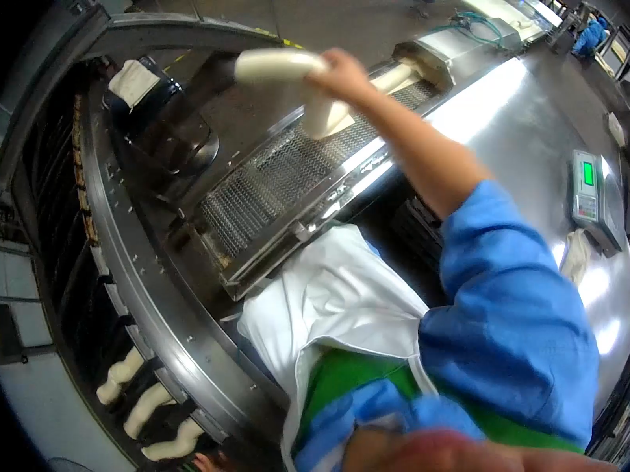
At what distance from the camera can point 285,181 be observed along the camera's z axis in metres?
0.51

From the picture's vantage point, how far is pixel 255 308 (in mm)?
611

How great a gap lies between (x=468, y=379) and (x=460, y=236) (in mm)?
141

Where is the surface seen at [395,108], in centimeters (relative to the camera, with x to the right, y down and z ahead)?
(9.7, -16.0, 25.8)

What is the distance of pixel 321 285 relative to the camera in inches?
22.85

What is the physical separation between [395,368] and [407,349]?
28 millimetres

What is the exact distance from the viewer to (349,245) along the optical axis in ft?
1.93

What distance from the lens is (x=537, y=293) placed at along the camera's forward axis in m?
0.13

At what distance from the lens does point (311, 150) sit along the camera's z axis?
516 mm

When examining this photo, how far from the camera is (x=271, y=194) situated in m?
0.51

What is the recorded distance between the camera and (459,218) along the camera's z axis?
0.22m

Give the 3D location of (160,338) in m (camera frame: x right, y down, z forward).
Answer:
(-0.339, 0.218, 0.408)

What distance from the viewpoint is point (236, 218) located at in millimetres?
504

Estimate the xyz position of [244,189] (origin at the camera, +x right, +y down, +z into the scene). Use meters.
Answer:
(-0.157, -0.103, 0.515)
